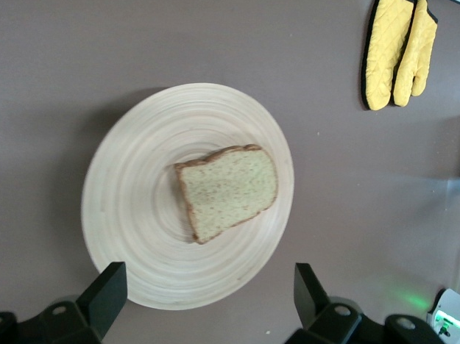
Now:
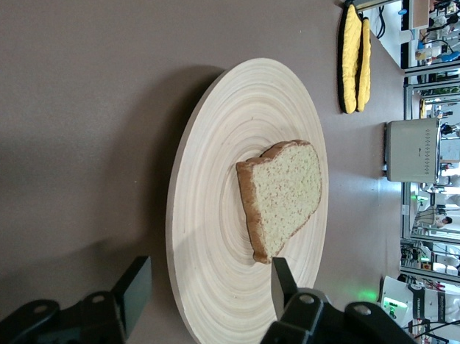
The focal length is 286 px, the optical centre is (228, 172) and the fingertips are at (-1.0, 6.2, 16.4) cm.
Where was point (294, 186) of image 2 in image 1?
[239, 185]
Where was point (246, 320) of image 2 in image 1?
[175, 281]
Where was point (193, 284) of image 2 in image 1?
[111, 246]
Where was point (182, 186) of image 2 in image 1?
[96, 182]
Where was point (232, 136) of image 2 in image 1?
[166, 143]
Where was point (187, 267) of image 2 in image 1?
[105, 234]
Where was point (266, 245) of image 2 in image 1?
[198, 230]
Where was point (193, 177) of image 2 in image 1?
[113, 175]
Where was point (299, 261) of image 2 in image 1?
[249, 248]
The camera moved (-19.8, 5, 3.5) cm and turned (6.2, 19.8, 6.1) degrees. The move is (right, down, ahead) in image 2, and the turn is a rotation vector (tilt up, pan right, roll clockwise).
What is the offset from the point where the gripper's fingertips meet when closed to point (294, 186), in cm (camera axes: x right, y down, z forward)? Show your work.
Same point in image 1: (239, 185)
Lens distortion: small
Without the rotation = (239, 185) rotated by (-6.2, -19.8, -6.1) degrees = (140, 222)
Disparity in x = 140 - 294 = -154 px
Pixels from centre = 140 - 228 = -88 px
Depth = (focal length × move right - pixels from centre × move ahead) / disparity = (286 × (-19.8) - (-88) × 3.5) / (-154) = (-5662.8 - (-308)) / (-154) = -5354.8 / (-154) = 34.8 cm
Right of the camera = (x - centre x) × depth / focal length = (294 - 228) × 34.8 / 286 = 8.0 cm
Down from the camera = (y - centre y) × depth / focal length = (186 - 172) × 34.8 / 286 = 1.7 cm
Offset = (right, down, depth) - fingertips = (8.0, 1.7, 34.8) - (-1.0, 6.2, 16.4) = (9.0, -4.5, 18.4) cm
If I closed now, would that point be between the fingertips? no
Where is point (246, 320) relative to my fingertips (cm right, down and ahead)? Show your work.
Same point in image 1: (175, 281)
Lens distortion: small
Without the rotation = (175, 281) rotated by (-6.2, -19.8, -6.1) degrees = (72, 348)
Disparity in x = 72 - 246 = -174 px
Pixels from centre = 72 - 228 = -156 px
Depth = (focal length × move right - pixels from centre × move ahead) / disparity = (286 × (-19.8) - (-156) × 3.5) / (-174) = (-5662.8 - (-546)) / (-174) = -5116.8 / (-174) = 29.4 cm
Right of the camera ≈ 1.9 cm
Down from the camera ≈ 15.4 cm
Offset = (right, down, depth) - fingertips = (1.9, 15.4, 29.4) - (-1.0, 6.2, 16.4) = (2.9, 9.2, 13.0) cm
If I closed now, would that point be between the fingertips? no
